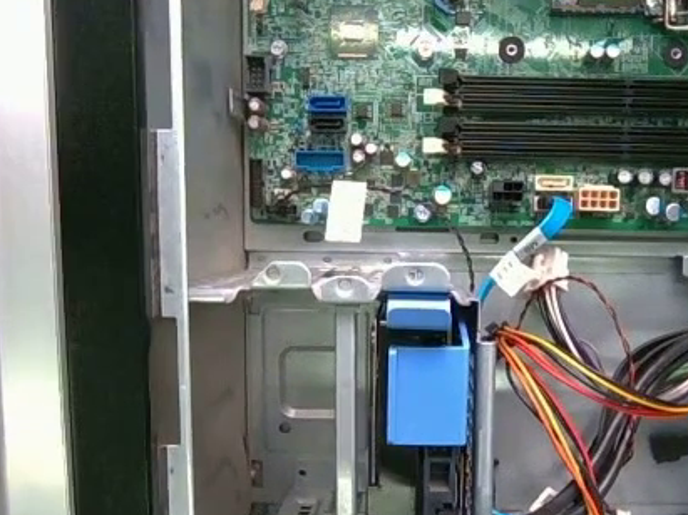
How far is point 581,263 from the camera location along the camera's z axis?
1.019ft

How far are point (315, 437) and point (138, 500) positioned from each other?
176mm

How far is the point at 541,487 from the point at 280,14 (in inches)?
10.20

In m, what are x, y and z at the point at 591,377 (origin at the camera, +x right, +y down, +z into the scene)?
(0.094, 0.045, 0.242)

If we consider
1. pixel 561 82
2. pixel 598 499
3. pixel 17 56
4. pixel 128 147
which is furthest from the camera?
pixel 17 56

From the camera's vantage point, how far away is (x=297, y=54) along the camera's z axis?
310mm

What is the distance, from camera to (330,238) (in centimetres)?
24.9

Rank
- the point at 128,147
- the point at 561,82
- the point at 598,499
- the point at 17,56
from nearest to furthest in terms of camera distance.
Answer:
the point at 128,147 → the point at 598,499 → the point at 561,82 → the point at 17,56

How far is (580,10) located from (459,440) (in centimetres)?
21.7

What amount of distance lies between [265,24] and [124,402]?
0.205m

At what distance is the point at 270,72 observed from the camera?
0.309 metres

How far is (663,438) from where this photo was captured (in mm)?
313

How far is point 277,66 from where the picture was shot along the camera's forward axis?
1.019ft

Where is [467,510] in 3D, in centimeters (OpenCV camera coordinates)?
(3.4, 7.0, 17.5)

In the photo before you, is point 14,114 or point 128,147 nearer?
point 128,147

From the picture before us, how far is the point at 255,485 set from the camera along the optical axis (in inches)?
13.03

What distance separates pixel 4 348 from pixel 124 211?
232 millimetres

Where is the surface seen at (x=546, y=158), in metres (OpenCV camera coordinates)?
(0.092, -0.046, 0.298)

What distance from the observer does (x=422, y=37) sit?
0.998ft

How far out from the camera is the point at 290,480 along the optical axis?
331mm

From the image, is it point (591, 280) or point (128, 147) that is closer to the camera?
point (128, 147)

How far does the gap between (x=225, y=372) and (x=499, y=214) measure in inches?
5.60

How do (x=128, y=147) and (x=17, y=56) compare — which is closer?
(x=128, y=147)
